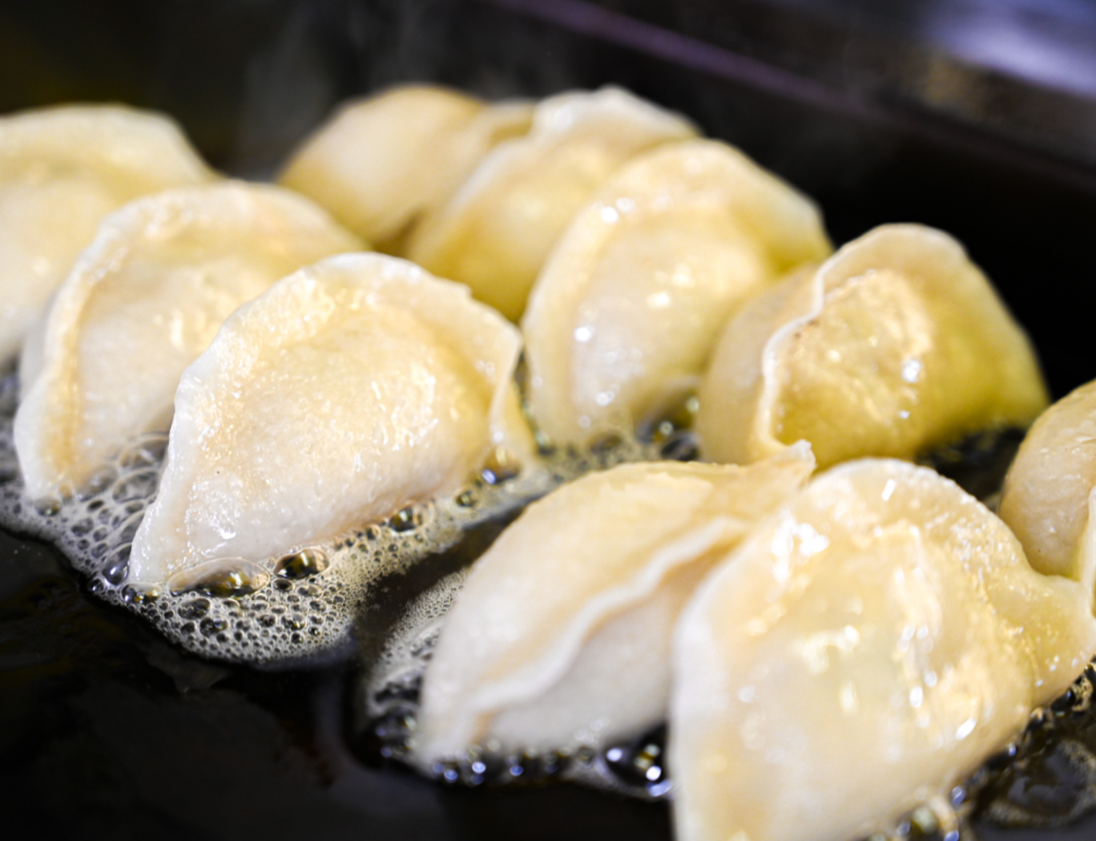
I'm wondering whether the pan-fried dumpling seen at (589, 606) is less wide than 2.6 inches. yes
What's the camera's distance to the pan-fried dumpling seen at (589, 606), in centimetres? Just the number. 19.8
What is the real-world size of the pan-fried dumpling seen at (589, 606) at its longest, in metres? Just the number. 0.077
